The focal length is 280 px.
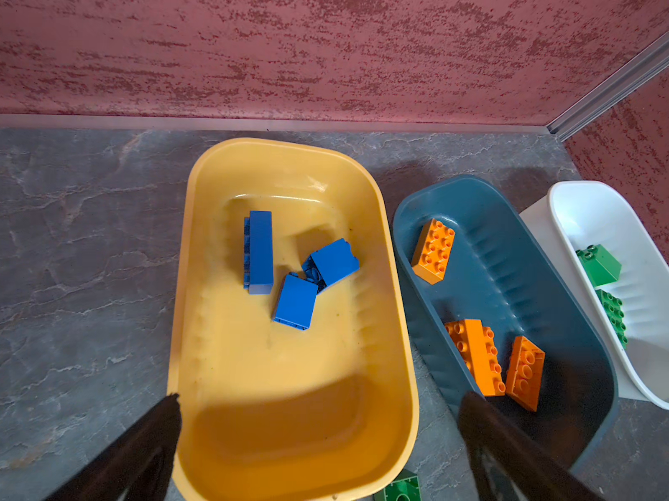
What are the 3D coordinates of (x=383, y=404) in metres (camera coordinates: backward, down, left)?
(-0.230, 0.116, -0.039)

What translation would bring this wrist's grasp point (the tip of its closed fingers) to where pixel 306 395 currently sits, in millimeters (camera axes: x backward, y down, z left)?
(-145, 64, 19)

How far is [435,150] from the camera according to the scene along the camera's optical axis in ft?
1.356

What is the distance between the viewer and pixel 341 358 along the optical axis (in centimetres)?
26.1

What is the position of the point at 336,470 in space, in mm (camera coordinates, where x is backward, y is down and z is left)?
(-195, 141, -1)

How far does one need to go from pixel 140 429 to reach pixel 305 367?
0.598 feet

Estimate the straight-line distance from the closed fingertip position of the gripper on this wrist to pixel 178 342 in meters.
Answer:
0.114

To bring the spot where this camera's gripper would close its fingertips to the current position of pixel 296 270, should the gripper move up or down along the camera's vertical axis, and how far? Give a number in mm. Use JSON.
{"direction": "up", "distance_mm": 32}

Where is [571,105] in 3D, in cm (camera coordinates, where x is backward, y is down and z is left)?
(-54.6, -25.3, -43.9)

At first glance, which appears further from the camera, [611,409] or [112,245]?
[611,409]

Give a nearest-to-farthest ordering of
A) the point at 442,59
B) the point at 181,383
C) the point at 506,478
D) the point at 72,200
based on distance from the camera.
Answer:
the point at 506,478, the point at 181,383, the point at 72,200, the point at 442,59

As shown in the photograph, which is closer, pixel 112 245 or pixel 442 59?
pixel 112 245

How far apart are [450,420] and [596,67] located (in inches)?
21.71

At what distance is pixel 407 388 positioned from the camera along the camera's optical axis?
209mm

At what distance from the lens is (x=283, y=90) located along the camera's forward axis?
0.323m

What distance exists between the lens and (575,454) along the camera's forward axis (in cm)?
23.8

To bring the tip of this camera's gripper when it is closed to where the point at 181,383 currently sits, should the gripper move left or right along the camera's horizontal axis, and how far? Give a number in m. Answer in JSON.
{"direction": "left", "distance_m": 0.087}

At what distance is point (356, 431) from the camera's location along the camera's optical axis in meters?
0.236

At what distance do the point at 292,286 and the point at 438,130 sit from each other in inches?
13.76

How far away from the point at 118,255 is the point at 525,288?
1.346ft

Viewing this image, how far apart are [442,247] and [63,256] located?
35.5 centimetres

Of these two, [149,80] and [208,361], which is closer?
[208,361]

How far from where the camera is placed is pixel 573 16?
356 millimetres

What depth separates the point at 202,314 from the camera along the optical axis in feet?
0.743

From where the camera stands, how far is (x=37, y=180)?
0.747 ft

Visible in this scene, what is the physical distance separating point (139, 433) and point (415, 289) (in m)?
0.206

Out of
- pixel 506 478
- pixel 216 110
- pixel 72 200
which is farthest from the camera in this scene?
pixel 216 110
